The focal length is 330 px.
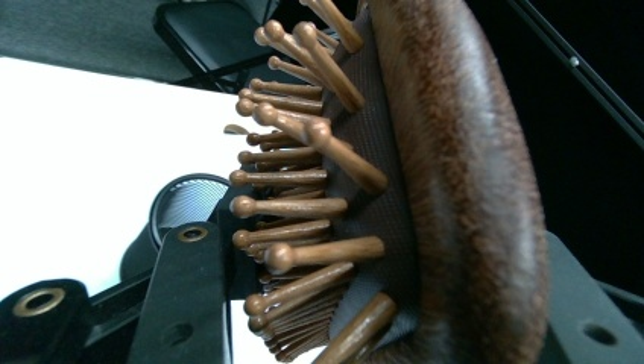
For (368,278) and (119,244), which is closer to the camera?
(368,278)

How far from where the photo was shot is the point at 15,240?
0.804ft

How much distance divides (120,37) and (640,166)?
1.813 meters

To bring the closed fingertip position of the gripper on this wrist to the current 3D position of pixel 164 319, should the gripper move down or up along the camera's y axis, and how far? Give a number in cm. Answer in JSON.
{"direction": "down", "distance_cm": 2.2}

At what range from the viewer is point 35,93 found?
0.326m

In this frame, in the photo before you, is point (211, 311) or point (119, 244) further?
point (119, 244)

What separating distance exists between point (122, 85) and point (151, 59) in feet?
3.642

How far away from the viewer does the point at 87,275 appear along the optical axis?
262 millimetres

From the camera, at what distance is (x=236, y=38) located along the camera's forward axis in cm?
100.4

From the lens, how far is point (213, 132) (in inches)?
18.05

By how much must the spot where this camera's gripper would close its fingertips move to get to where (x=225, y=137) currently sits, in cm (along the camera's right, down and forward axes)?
(-13.8, -6.2, 32.7)

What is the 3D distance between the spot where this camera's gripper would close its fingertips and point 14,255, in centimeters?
27.3

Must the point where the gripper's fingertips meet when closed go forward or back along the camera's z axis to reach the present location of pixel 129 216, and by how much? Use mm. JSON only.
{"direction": "forward", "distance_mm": 196}

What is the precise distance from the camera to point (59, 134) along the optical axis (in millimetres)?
306

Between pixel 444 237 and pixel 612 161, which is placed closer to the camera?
pixel 444 237

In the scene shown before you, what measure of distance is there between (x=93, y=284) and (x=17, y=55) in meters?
1.164

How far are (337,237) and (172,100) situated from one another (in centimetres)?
43.1

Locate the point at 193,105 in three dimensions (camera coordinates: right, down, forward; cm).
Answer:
(-18.1, -10.8, 46.3)

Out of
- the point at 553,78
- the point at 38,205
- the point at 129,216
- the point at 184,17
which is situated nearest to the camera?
the point at 38,205

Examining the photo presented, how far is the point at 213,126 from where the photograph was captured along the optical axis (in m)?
0.466

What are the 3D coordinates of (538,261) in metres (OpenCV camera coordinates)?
(0.030, 0.011, 0.045)

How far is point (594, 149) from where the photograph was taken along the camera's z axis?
0.966m

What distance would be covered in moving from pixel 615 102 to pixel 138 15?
5.840 ft

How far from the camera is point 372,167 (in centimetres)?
7.1

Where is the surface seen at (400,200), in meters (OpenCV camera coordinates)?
(0.015, 0.004, 0.065)

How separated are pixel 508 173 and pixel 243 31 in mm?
1150

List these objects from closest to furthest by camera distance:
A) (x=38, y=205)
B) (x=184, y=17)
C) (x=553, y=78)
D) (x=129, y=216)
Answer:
(x=38, y=205) < (x=129, y=216) < (x=184, y=17) < (x=553, y=78)
